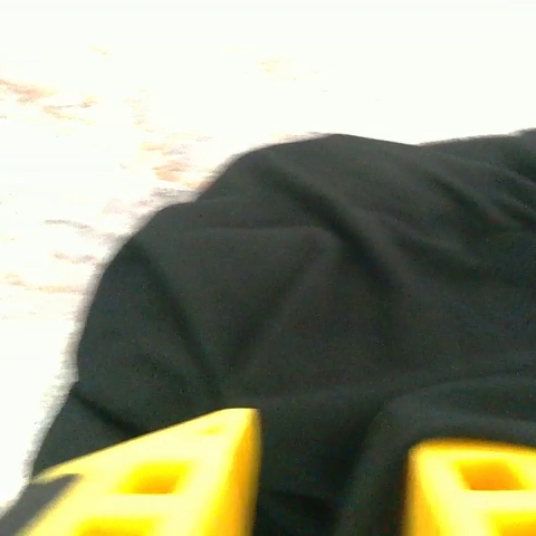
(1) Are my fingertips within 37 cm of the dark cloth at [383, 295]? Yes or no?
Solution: yes
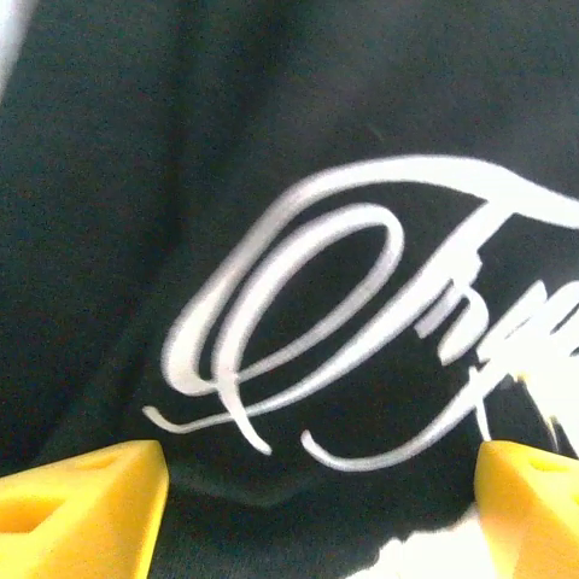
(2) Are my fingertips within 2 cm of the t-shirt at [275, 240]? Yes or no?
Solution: no
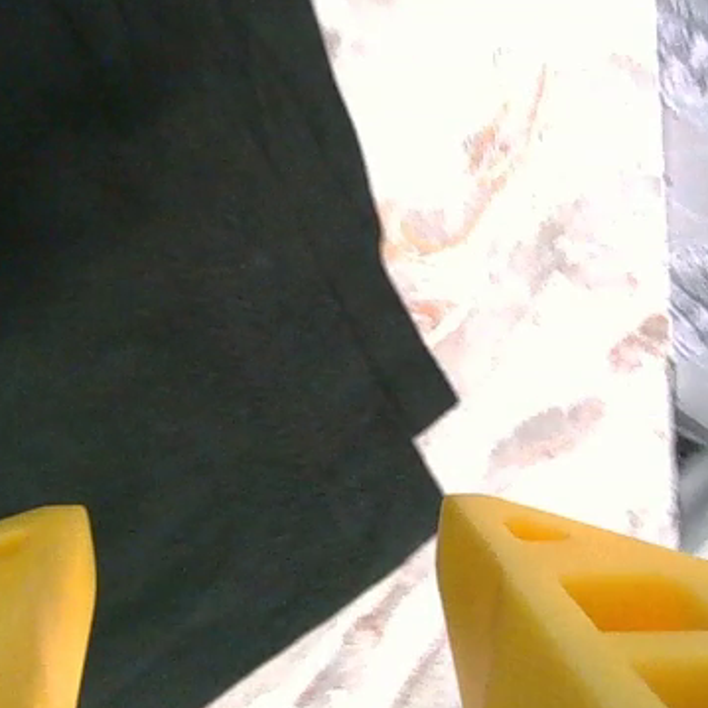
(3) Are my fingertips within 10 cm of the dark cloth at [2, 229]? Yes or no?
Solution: yes
